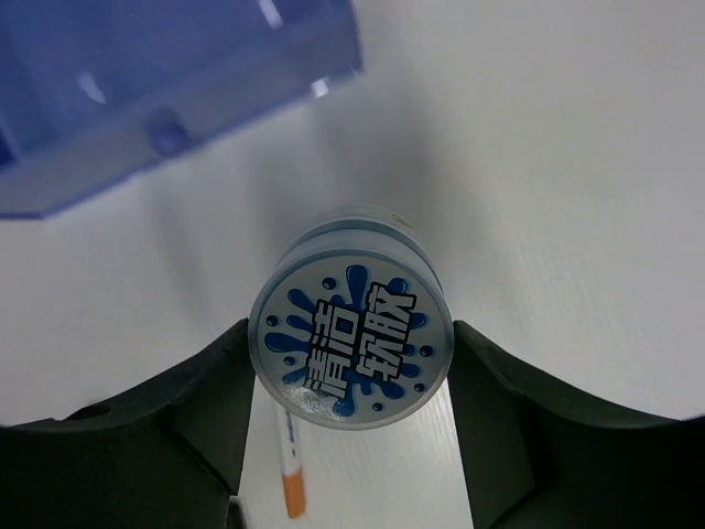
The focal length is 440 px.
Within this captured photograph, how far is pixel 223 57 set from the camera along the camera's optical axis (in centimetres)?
25.3

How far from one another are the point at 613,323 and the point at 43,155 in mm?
310

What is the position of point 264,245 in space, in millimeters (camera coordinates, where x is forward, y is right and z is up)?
(263, -58, 15)

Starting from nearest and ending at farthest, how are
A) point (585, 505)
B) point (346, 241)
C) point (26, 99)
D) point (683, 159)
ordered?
point (585, 505), point (346, 241), point (683, 159), point (26, 99)

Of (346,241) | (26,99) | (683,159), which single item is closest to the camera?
(346,241)

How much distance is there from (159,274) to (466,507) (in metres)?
0.242

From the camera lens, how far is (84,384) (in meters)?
0.281

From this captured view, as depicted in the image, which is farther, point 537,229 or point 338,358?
point 537,229

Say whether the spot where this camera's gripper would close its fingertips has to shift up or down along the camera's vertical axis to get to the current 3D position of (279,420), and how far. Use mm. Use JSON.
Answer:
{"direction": "down", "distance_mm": 73}

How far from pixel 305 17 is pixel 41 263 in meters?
0.225

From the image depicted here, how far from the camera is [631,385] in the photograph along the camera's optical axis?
0.837 ft

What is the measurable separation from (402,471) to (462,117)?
0.217 m

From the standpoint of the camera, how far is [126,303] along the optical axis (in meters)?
0.273

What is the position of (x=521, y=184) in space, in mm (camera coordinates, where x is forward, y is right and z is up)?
(248, 93, 49)

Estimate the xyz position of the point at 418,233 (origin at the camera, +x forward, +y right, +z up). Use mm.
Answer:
(256, 34, 22)

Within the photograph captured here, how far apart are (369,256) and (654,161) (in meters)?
0.210

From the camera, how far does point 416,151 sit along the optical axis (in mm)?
251

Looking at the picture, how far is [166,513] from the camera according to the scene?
0.246 feet

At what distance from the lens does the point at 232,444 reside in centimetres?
11.4

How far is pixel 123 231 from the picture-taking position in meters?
0.268

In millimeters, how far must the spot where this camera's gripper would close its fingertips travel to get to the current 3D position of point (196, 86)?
135

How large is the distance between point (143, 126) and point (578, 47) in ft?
0.772

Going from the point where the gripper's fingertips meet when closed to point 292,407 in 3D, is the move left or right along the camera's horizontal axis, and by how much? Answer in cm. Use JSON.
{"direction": "left", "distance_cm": 1.9}

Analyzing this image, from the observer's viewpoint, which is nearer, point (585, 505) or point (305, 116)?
point (585, 505)

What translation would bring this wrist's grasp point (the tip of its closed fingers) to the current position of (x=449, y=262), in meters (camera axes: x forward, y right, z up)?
(0.107, 0.056, 0.026)

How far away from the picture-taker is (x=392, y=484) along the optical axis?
0.273m
